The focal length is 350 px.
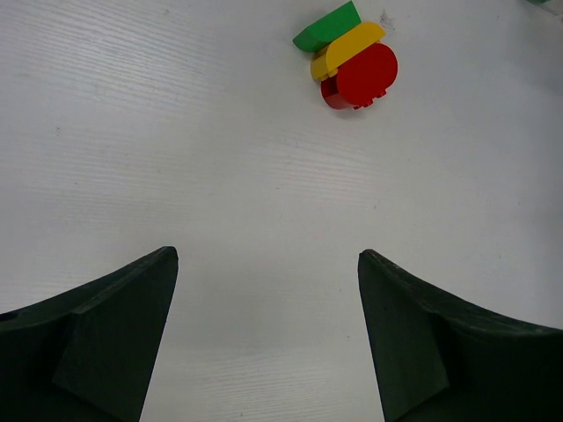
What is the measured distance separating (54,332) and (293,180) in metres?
0.259

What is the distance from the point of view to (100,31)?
249 millimetres

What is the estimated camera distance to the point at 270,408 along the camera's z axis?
342 mm

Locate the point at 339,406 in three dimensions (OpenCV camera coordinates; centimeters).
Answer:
(6.7, 20.6, 37.0)

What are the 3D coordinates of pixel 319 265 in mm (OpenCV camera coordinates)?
(41, 48, 336)

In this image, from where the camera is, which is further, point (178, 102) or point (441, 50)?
point (441, 50)

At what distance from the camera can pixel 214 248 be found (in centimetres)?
30.0

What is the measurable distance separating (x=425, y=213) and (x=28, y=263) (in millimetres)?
366

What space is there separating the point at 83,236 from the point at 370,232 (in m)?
0.260

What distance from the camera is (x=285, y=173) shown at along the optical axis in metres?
0.311

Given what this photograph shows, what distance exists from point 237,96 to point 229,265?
0.481 feet

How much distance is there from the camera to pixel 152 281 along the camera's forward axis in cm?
12.1

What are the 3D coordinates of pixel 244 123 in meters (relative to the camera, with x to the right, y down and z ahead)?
(-0.029, -0.079, 0.292)

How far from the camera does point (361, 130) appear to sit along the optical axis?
0.329m

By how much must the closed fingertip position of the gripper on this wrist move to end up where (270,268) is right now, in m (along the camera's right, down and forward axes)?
(-0.002, 0.032, 0.170)

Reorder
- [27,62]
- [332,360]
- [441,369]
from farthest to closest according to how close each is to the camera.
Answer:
[332,360], [27,62], [441,369]

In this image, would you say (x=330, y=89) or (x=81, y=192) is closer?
(x=81, y=192)

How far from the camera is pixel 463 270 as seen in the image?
1.305ft

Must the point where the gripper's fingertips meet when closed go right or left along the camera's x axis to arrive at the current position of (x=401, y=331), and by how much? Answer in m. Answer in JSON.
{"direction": "right", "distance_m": 0.040}

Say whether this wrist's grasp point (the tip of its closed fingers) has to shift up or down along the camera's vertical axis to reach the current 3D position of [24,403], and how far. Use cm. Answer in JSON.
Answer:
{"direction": "down", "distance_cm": 1.9}

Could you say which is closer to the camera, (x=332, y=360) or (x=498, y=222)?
(x=332, y=360)

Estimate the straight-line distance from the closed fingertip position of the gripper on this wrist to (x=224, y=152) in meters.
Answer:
0.163

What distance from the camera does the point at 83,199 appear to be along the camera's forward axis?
0.262 metres

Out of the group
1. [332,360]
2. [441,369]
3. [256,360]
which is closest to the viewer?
[441,369]

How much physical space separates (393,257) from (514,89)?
0.775ft

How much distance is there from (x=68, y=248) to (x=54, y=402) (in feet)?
0.737

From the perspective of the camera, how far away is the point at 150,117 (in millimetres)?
268
